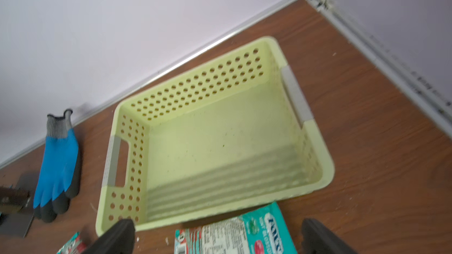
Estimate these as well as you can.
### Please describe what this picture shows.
An empty pale yellow-green plastic basket sits on a brown wood-look surface, with a teal and white packet in front of it and a blue and black object off to the left.

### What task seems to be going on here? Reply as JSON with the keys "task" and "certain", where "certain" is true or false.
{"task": "putting packets into the basket", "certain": false}

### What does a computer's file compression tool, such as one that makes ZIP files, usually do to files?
Makes them take less space

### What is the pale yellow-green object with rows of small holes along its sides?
A plastic basket

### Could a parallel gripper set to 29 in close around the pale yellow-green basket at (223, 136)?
Yes

